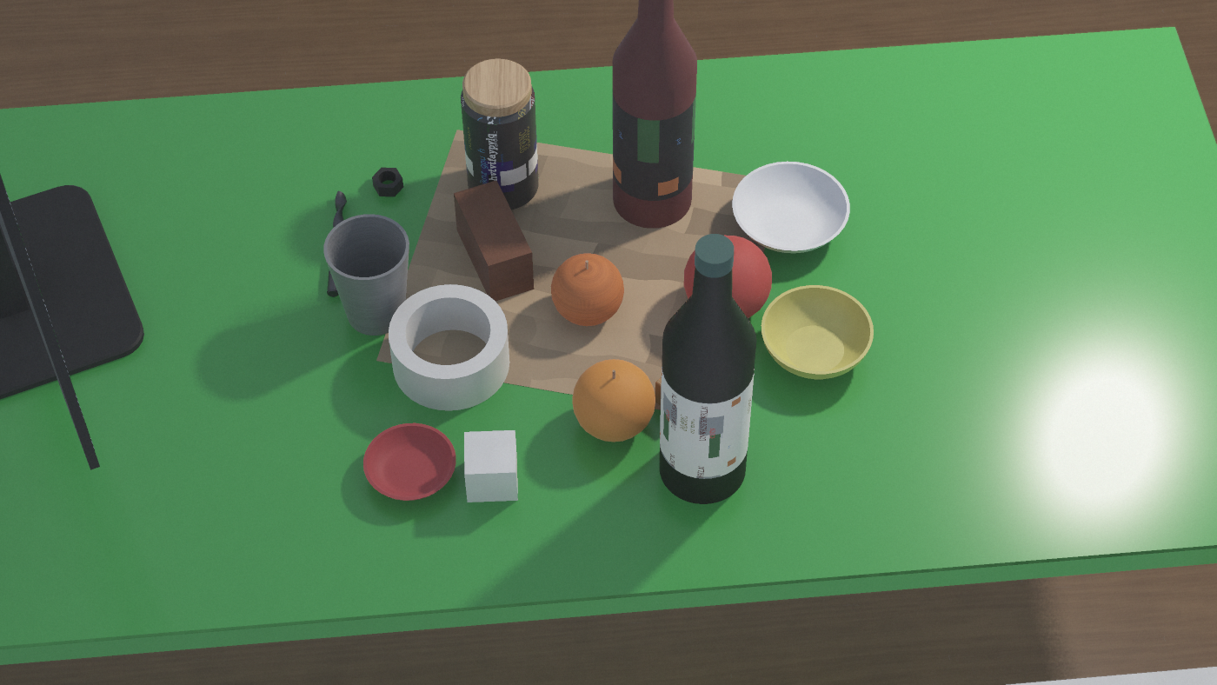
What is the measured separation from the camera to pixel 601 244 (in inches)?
80.76

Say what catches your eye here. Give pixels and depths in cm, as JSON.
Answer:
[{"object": "block", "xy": [494, 241], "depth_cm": 198.4}, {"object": "cup", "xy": [363, 259], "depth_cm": 198.4}]

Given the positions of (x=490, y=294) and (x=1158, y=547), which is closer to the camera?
(x=1158, y=547)

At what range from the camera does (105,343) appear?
197.0 cm

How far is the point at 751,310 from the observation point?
1959mm

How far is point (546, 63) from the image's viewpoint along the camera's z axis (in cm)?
322.0

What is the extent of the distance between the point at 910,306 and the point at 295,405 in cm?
57.1

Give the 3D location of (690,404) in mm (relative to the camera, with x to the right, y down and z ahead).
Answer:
(67, 51, 1762)

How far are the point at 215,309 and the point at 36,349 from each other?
0.538 feet

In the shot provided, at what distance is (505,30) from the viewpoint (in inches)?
128.44

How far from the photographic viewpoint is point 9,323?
1.985 meters

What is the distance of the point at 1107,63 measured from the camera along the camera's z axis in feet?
7.195

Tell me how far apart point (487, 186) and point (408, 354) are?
0.661 ft

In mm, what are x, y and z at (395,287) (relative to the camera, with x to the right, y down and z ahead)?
(-190, -49, 1935)

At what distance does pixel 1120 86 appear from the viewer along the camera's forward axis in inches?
85.58

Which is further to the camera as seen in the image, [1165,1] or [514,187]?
[1165,1]

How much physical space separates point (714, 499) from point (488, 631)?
0.834 meters
